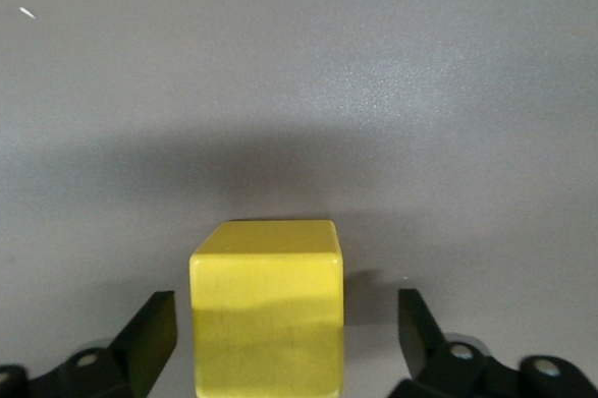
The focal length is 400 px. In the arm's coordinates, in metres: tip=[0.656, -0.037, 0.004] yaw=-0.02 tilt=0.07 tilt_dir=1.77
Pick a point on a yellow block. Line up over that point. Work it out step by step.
Yellow block: at (269, 307)
Where the gripper would land: (287, 298)
Offset right in the image ≈ -0.003 m
Offset up in the image ≈ 0.011 m (measured parallel to the ground, though from here the point appears below the landing spot)
Image right, in the arm's axes = (cos(yaw), sin(yaw)) = (cos(-0.02), sin(-0.02)) = (1.000, -0.020)
Image up, in the arm's axes = (-sin(yaw), cos(yaw)) = (0.020, 1.000)
Move = offset right * image right + offset up * image up = -0.003 * (1.000, -0.020) + 0.011 * (0.020, 1.000) = (-0.003, 0.011) m
New position = tip + move = (0.656, -0.037) + (-0.003, 0.011) = (0.653, -0.026) m
Length of the move = sqrt((-0.003)^2 + 0.011^2) = 0.011 m
Lined up before moving (within 0.02 m)? 0.011 < 0.02, so yes
